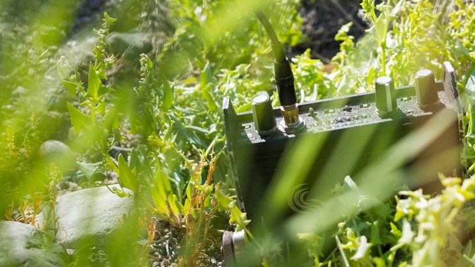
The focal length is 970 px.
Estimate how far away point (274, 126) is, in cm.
80.3
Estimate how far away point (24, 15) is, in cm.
126.9
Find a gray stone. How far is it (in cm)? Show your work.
Position in the image: (89, 214)
Edges: (41, 225), (134, 199)
Span in pixels = sqrt((134 - 41)**2 + (225 - 199)**2) = 97 px
Actual span ~ 8.8 cm
Distance from the camera = focal length * actual span / span in pixels = 970 * 8.8 / 97 = 88.0 cm
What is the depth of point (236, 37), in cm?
111.9
